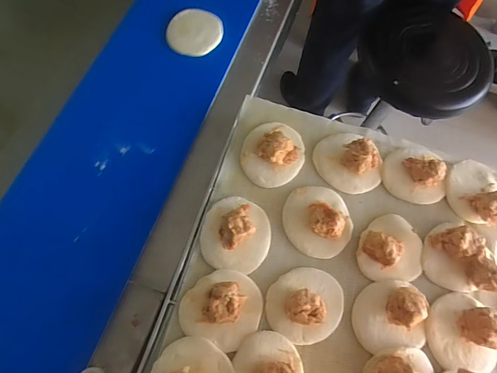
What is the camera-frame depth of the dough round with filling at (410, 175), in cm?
48.4
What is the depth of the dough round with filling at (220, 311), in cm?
40.5
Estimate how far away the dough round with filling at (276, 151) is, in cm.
48.3
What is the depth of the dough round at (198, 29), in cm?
58.2
